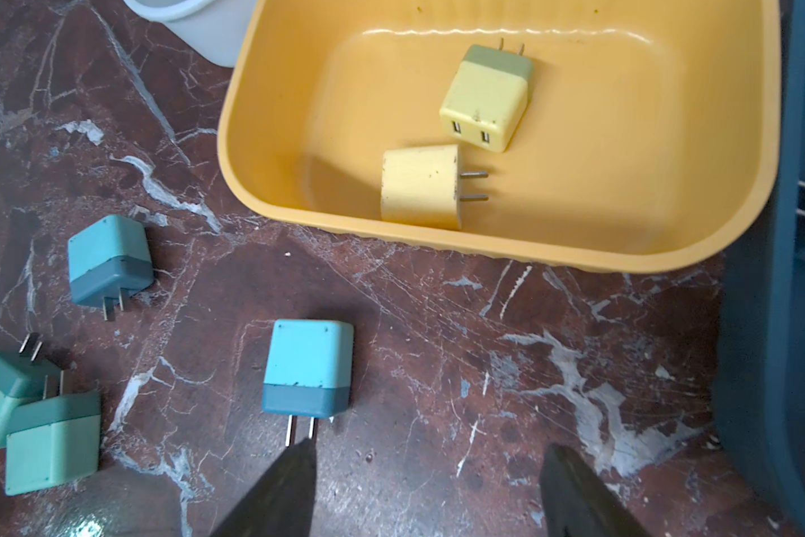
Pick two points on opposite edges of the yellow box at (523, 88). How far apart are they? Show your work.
True span ≈ 24.5 cm
Endpoints: (228, 88), (780, 88)
Span in pixels = 780 - 228 = 552 px
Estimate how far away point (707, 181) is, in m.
0.172
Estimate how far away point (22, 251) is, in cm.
29.5
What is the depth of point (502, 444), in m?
0.194
